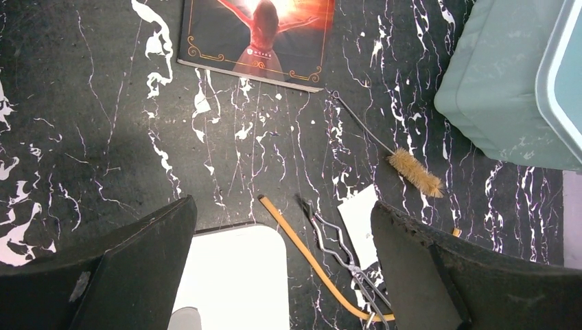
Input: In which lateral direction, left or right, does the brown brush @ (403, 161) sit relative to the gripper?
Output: I'd say right.
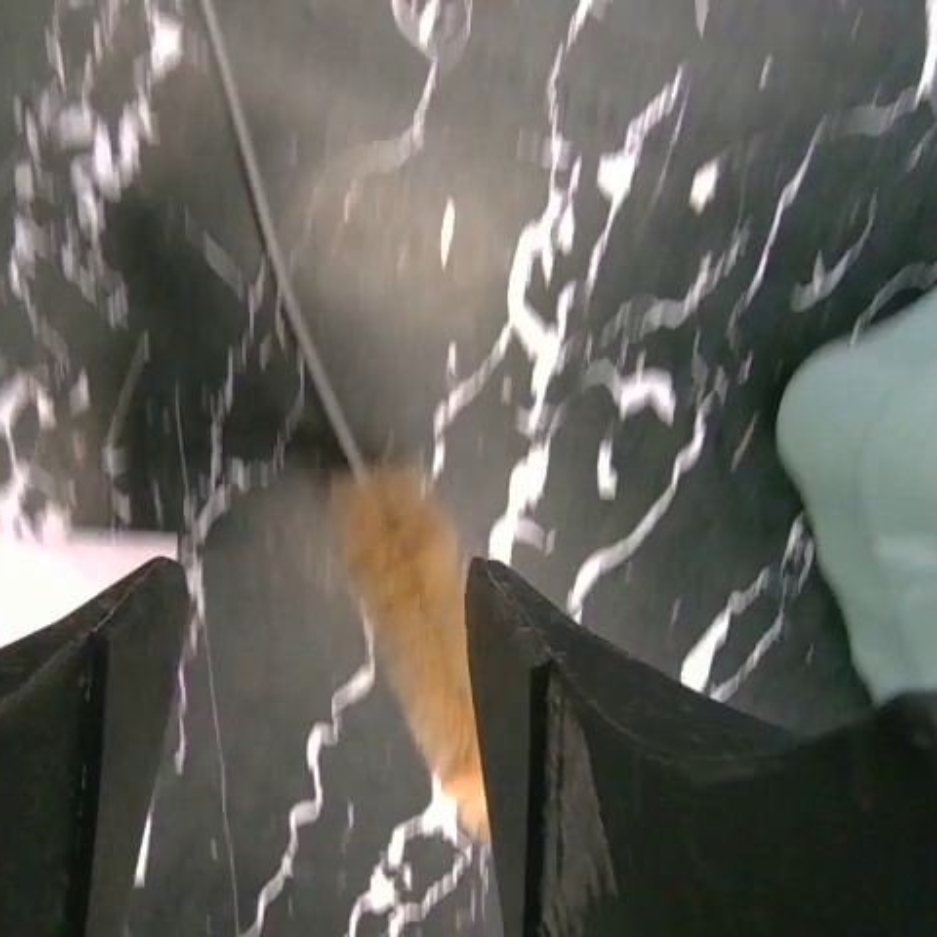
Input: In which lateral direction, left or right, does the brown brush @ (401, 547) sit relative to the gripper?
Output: I'd say right.
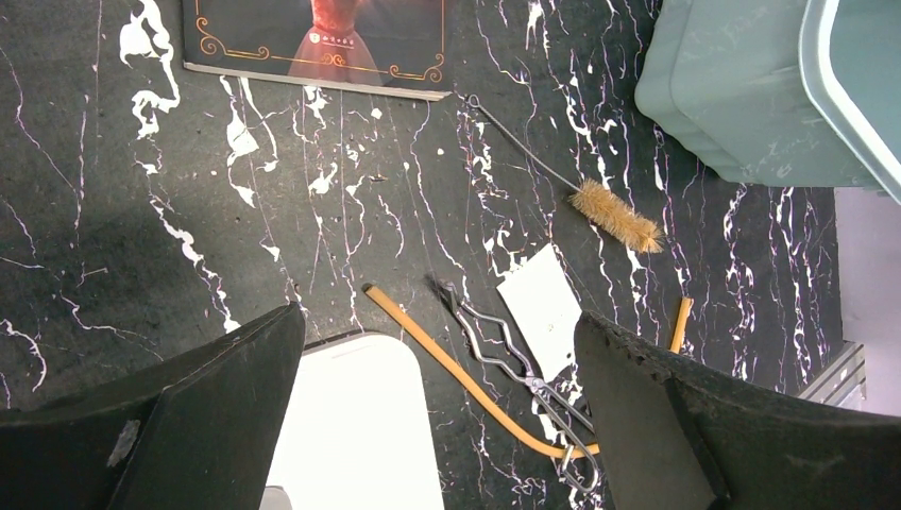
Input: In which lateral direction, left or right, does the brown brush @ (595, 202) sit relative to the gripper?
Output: I'd say right.
